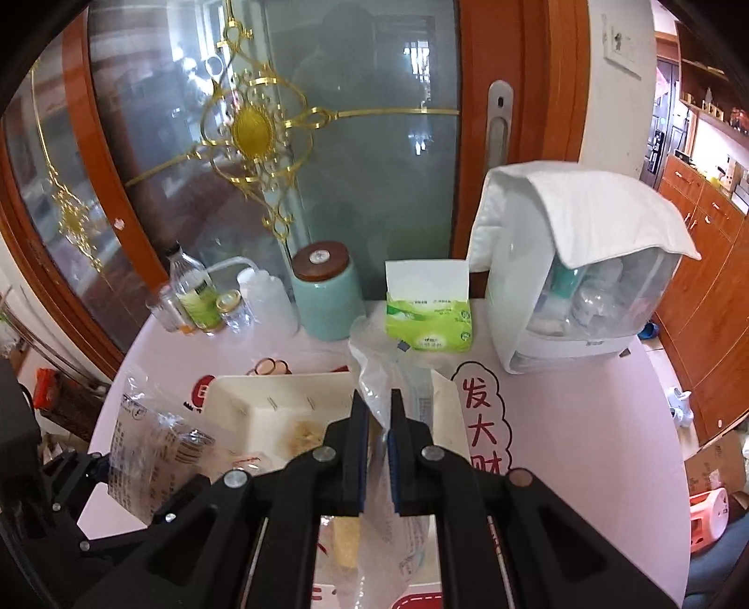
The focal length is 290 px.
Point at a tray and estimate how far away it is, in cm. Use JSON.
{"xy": [239, 398], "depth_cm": 36.6}
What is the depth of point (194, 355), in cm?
46.6
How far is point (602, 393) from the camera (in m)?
0.349
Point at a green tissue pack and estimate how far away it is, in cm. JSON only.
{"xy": [429, 323], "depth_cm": 40.1}
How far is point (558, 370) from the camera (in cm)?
38.9
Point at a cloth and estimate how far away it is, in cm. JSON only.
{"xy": [599, 219], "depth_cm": 19.5}
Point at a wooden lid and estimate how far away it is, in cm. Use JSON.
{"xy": [320, 267], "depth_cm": 38.8}
